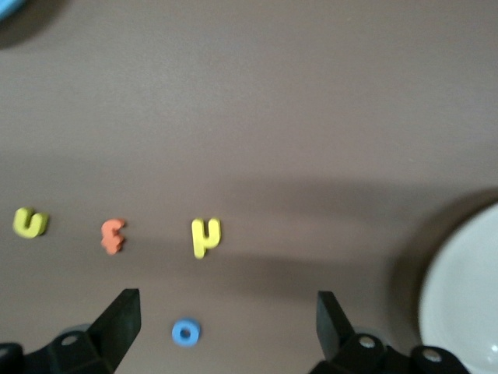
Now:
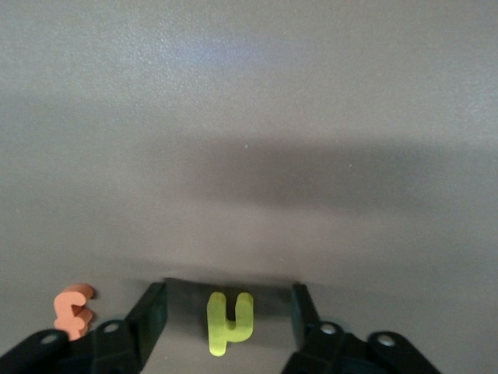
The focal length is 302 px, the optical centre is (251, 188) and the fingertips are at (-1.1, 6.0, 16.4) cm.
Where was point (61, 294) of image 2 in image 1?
[107, 222]
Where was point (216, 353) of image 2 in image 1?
[198, 256]
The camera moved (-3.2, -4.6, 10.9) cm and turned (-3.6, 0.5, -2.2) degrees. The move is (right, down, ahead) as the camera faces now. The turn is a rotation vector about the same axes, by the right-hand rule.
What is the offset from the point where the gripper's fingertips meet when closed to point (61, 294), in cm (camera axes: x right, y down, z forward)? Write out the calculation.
Match in image 1: (107, 222)
Lens distortion: small
Without the rotation = (107, 222) rotated by (3.6, -0.5, 2.2) degrees = (104, 197)
Parallax in y = 197 - 294 = -97 px
Pixels from centre = 197 - 188 = 9 px
Depth = (focal length * move down - pixels from centre * move ahead) / parallax = (302 * (-4.6) - 9 * 10.9) / (-97) = (-1389.2 - 98.1) / (-97) = -1487.3 / (-97) = 15.3 cm
Right of the camera = (x - centre x) * depth / focal length = (61 - 251) * 15.3 / 302 = -9.6 cm
Down from the camera = (y - centre y) * depth / focal length = (294 - 188) * 15.3 / 302 = 5.4 cm
Offset = (right, down, depth) - fingertips = (-9.6, 5.4, 15.3) - (-1.1, 6.0, 16.4) = (-8.5, -0.6, -1.1) cm
If I closed now, would that point be between the fingertips? no
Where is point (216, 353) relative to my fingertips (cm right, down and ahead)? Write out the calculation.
Match in image 1: (198, 256)
Lens distortion: small
Without the rotation = (198, 256) rotated by (3.6, -0.5, 2.2) degrees = (194, 234)
Parallax in y = 234 - 353 = -119 px
Pixels from centre = 234 - 188 = 46 px
Depth = (focal length * move down - pixels from centre * move ahead) / parallax = (302 * (-4.6) - 46 * 10.9) / (-119) = (-1389.2 - 501.4) / (-119) = -1890.6 / (-119) = 15.9 cm
Right of the camera = (x - centre x) * depth / focal length = (216 - 251) * 15.9 / 302 = -1.8 cm
Down from the camera = (y - centre y) * depth / focal length = (353 - 188) * 15.9 / 302 = 8.7 cm
Offset = (right, down, depth) - fingertips = (-1.8, 8.7, 15.9) - (-1.1, 6.0, 16.4) = (-0.7, 2.7, -0.5) cm
If I closed now, would that point be between the fingertips? no
